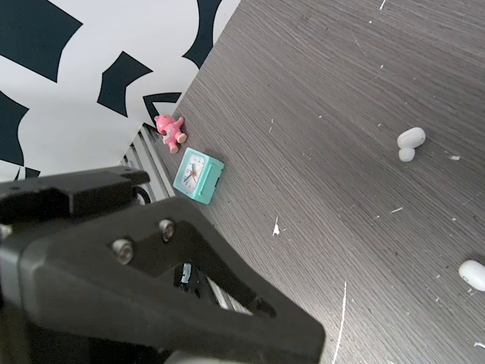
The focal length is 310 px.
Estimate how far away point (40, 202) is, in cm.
9.4
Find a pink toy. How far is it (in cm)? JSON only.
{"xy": [166, 126], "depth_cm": 50.7}
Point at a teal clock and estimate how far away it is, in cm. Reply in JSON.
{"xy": [200, 170], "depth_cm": 42.3}
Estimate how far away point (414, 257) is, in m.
0.25
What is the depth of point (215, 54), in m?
0.51
